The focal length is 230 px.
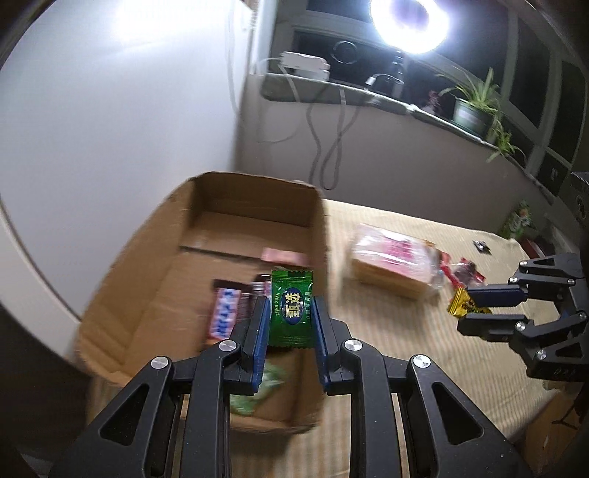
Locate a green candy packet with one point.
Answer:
[290, 309]

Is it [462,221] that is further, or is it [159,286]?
[462,221]

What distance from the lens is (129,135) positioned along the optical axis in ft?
0.546

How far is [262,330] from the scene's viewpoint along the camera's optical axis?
0.305 ft

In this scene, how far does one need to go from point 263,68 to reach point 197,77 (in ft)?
1.174

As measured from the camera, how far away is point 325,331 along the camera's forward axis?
0.090 meters

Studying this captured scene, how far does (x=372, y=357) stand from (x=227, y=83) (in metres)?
0.530

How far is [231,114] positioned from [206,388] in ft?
1.869

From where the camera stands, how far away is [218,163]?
1.549 feet

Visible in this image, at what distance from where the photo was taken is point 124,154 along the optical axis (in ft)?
0.554

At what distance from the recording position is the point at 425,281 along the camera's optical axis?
8.59 inches

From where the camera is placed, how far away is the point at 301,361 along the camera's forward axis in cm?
17.0

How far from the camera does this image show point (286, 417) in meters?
0.134

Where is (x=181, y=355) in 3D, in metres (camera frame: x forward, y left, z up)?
(0.158, 0.091, -0.094)

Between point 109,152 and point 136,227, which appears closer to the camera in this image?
point 109,152

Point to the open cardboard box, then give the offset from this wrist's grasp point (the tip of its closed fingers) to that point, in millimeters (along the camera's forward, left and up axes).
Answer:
(206, 205), offset (172, 118, 89)

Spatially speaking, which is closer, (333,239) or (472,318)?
(472,318)

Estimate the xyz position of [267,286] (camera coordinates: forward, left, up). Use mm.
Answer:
(208, 21, -40)

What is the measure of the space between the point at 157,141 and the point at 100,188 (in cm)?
10.8
